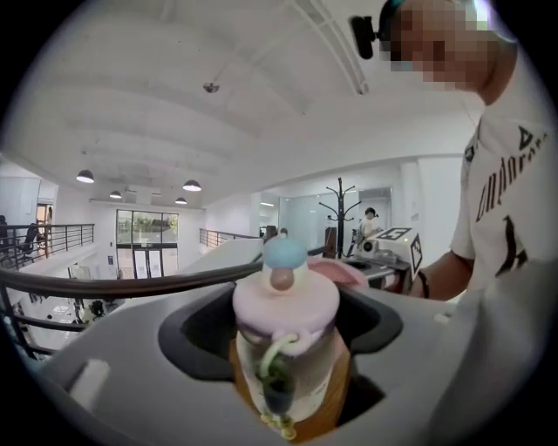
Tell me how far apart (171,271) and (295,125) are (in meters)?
8.492

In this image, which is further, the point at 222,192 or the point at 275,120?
the point at 222,192

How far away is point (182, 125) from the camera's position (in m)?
2.392

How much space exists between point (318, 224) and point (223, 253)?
115.62 inches

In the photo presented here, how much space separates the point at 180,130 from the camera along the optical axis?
251.9 cm

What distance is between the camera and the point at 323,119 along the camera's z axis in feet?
6.279

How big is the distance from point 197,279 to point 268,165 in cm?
273.0

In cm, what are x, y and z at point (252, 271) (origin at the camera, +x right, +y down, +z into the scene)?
(-19.0, 33.1, 82.3)

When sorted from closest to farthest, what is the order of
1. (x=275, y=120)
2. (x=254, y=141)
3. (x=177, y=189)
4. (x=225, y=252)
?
(x=225, y=252) → (x=275, y=120) → (x=254, y=141) → (x=177, y=189)

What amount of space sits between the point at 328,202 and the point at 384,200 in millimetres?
3481

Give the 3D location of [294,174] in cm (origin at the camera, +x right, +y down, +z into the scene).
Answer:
(23.8, -85.9, 232.7)

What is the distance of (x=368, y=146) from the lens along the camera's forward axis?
1473 mm

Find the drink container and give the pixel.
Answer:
(286, 322)

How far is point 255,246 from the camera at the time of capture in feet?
8.834

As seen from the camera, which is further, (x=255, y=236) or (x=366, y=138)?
(x=255, y=236)

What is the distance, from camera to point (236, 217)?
425.7 cm

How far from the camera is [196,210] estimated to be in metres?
6.347

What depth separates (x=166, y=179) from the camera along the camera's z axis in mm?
4633
